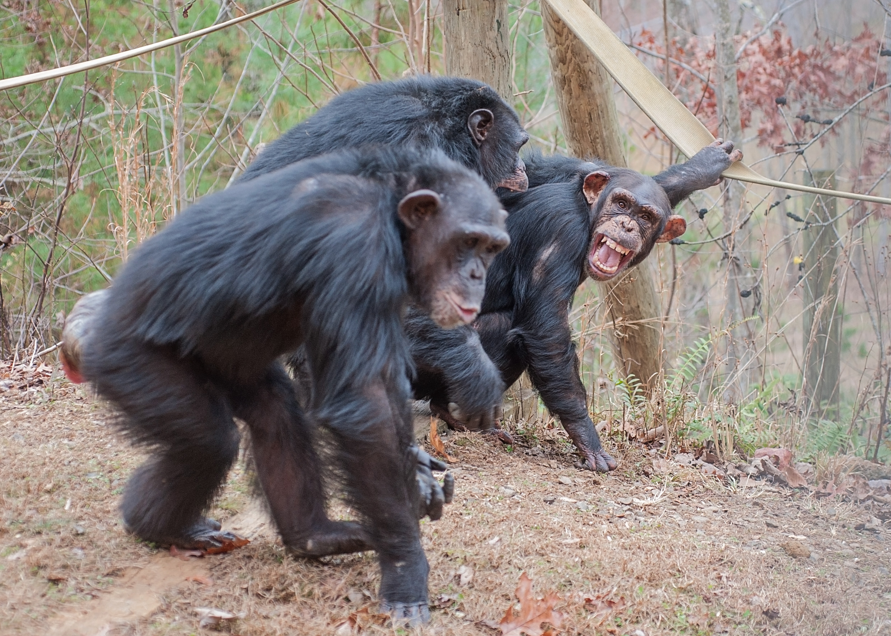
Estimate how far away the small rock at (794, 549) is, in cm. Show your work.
Endpoints: (780, 545), (811, 553)
Physical size ≈ 17.5 cm
Apparent size = √((811 - 780)² + (553 - 545)²) = 32 px
Focal length ≈ 830 px
Depth = focal length × physical size / apparent size = 830 × 17.5 / 32 = 453.9 cm
